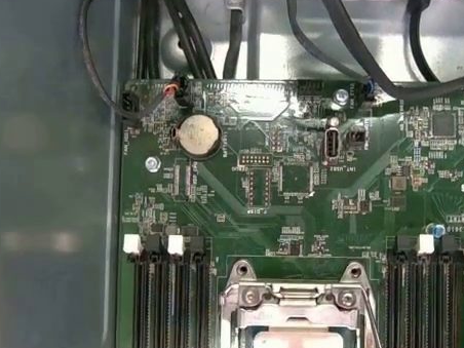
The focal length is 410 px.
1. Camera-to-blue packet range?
The camera can't see the blue packet from here.
